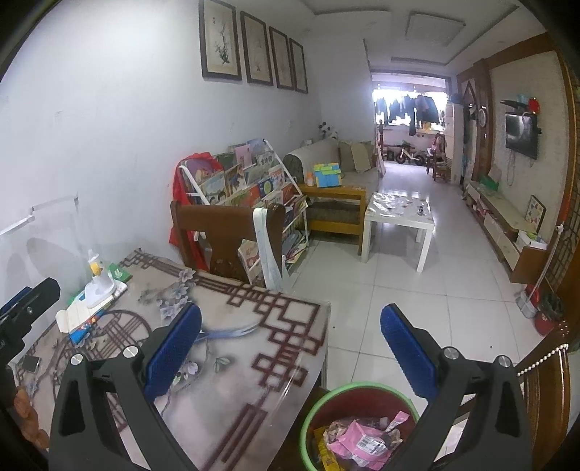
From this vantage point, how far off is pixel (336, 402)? Estimated at 38.5 cm.
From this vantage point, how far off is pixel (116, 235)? Estimated at 78.1 cm.
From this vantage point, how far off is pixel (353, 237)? Estimated at 217.8 cm.
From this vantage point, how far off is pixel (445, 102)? Estimated at 332.7 cm.
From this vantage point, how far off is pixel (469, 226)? Estimated at 211.0 cm.
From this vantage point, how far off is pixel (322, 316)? Estimated at 47.5 cm.
